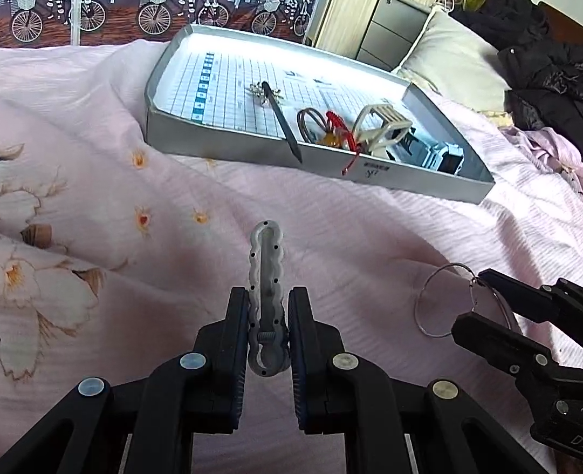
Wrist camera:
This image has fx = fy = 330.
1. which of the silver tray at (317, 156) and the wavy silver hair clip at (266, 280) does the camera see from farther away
the silver tray
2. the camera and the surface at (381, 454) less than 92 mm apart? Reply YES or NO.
YES
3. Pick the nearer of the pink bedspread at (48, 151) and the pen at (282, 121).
the pink bedspread
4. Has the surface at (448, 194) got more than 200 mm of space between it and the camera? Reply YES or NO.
YES
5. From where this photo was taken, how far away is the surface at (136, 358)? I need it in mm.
132 mm
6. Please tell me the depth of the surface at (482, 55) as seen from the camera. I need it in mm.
713 mm
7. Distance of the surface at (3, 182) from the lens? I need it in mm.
151 mm
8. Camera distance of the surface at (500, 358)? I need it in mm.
124 mm
